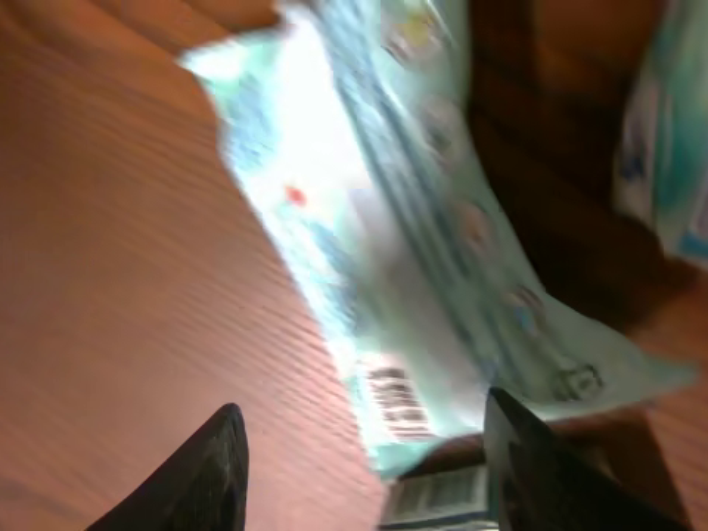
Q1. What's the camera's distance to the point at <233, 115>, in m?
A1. 0.115 m from the camera.

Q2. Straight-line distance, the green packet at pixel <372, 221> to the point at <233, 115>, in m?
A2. About 0.044 m, straight-line.

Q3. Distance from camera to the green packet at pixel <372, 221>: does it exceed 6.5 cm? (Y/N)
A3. Y

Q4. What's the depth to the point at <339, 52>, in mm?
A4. Roughly 91 mm from the viewpoint.

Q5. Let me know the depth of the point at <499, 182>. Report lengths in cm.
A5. Depth: 12.1 cm.

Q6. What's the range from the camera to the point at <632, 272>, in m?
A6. Estimated at 0.116 m.

